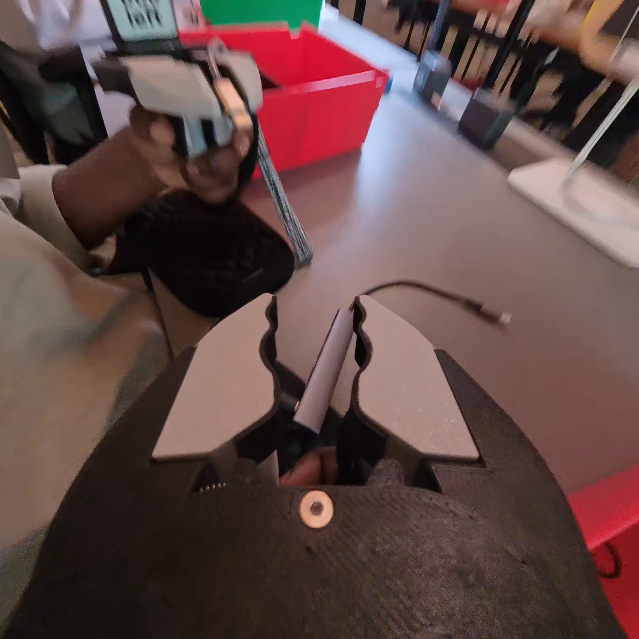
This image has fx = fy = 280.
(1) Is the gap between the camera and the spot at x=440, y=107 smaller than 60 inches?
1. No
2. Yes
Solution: 2
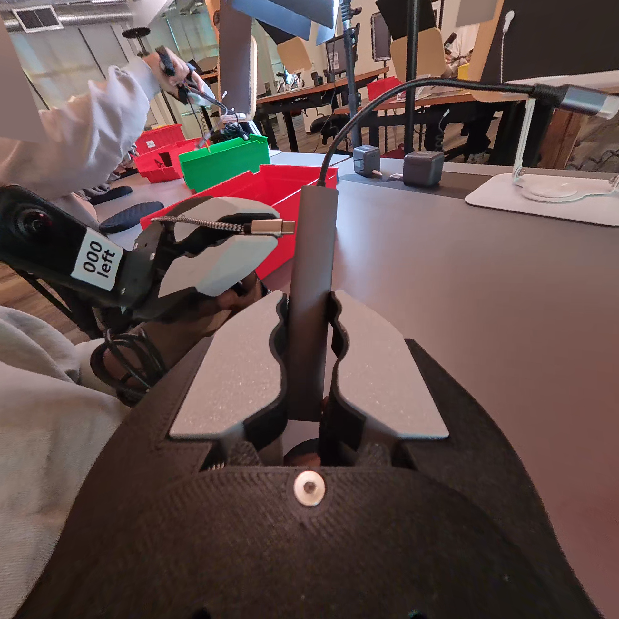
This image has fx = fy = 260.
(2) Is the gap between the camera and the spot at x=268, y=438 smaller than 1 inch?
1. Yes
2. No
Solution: 2
